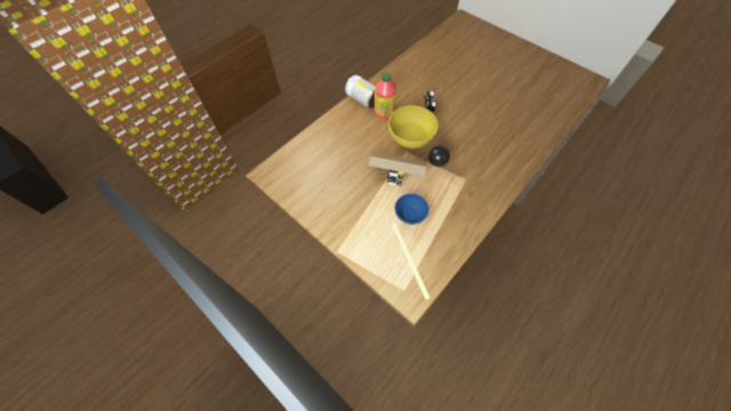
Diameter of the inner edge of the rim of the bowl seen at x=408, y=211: 89 mm
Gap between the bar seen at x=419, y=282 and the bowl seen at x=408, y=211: 21 mm
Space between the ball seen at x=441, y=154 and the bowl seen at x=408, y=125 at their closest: 25 mm
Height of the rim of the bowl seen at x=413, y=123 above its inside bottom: 53 mm
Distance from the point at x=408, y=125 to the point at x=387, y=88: 147 mm
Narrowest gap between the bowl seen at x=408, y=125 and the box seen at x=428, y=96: 48 mm
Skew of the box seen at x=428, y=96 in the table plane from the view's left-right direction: 89 degrees
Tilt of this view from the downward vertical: 29 degrees
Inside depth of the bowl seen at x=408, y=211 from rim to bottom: 33 mm
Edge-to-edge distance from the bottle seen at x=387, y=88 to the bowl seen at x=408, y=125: 26 mm
